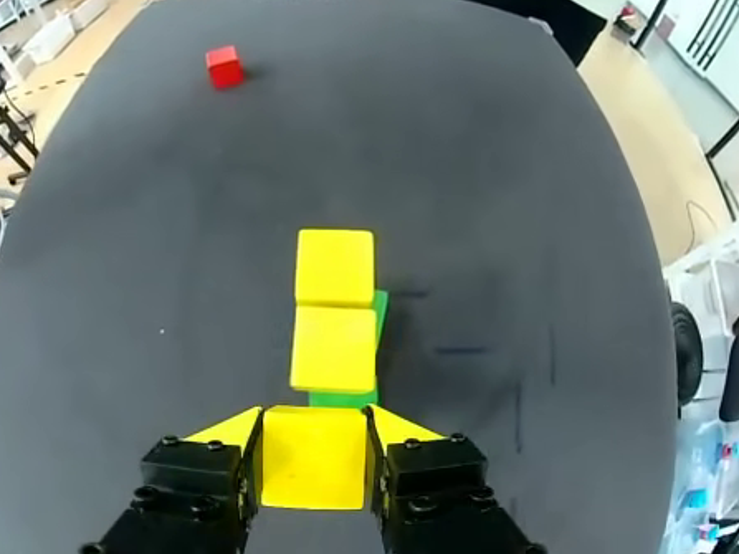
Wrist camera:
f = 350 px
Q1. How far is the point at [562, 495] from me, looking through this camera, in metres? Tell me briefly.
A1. The point at [562, 495] appears at a camera distance of 0.192 m.

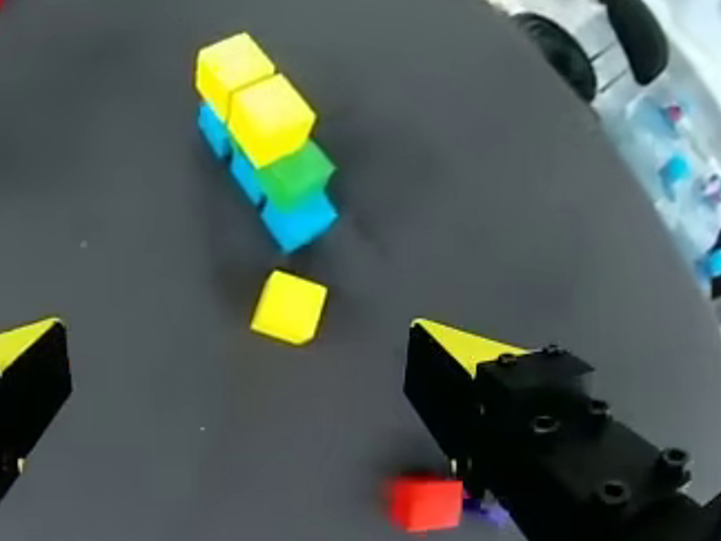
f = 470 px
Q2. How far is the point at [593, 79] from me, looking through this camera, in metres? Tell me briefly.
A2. The point at [593, 79] appears at a camera distance of 1.081 m.

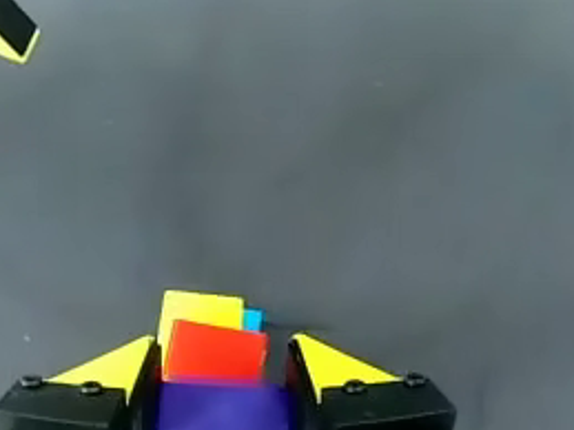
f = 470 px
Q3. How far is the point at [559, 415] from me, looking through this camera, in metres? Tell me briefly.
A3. The point at [559, 415] appears at a camera distance of 0.251 m.

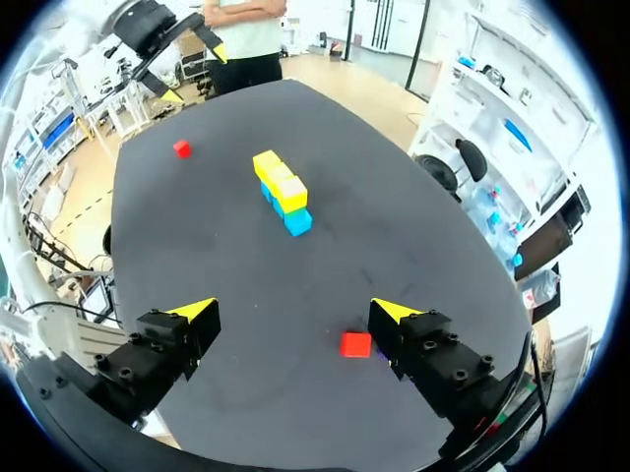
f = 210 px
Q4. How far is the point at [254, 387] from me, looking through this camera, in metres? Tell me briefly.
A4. The point at [254, 387] appears at a camera distance of 0.203 m.

